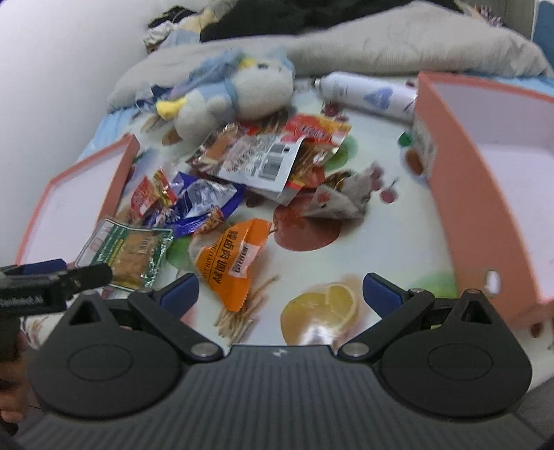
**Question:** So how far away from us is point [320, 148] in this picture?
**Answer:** About 33.7 cm.

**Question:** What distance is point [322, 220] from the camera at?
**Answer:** About 29.6 cm.

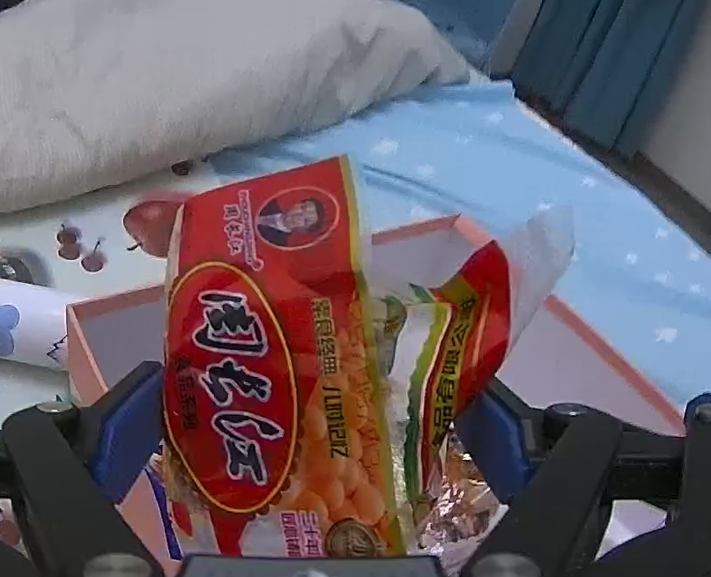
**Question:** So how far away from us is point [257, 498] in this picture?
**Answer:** About 12.8 cm.

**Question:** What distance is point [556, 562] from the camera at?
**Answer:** About 6.6 cm.

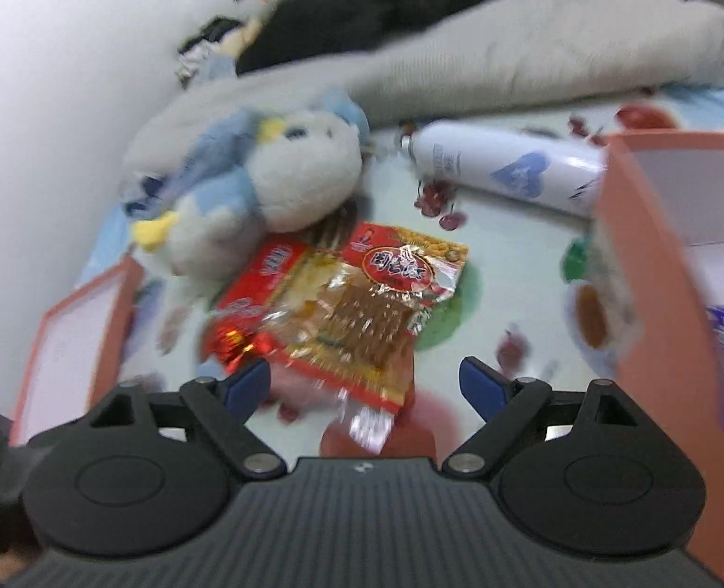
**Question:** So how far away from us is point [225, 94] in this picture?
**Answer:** About 52.3 cm.

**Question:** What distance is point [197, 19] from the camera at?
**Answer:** About 134.5 cm.

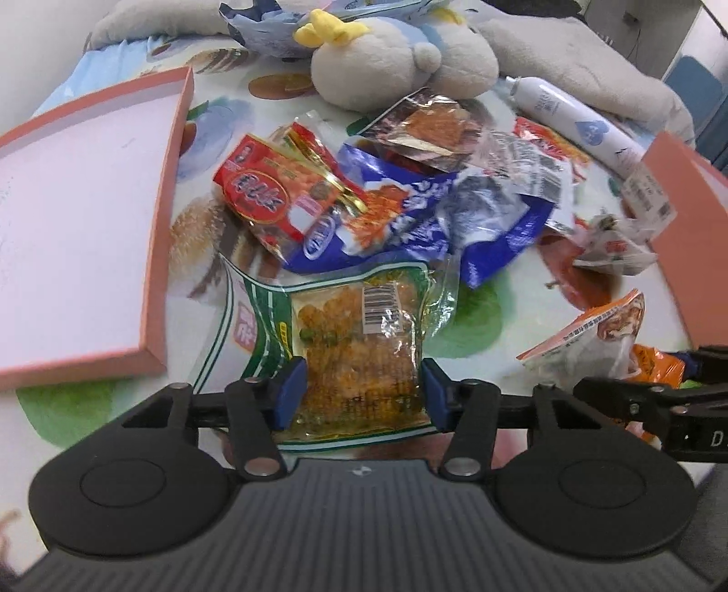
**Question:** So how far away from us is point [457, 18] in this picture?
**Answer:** About 27.8 cm.

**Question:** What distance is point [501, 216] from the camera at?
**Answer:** About 20.1 cm.

